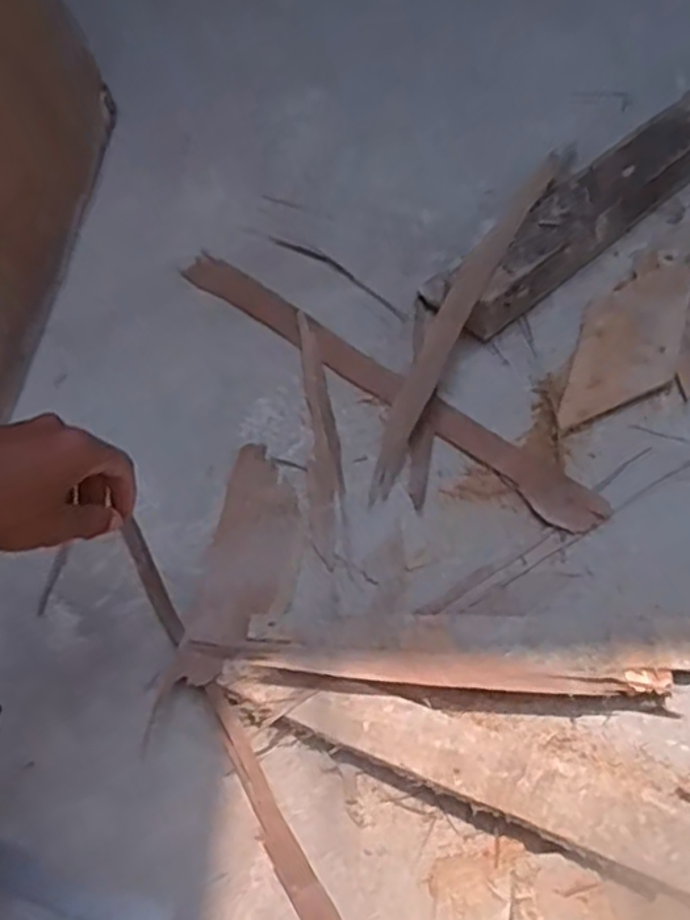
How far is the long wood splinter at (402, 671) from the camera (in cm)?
62.0
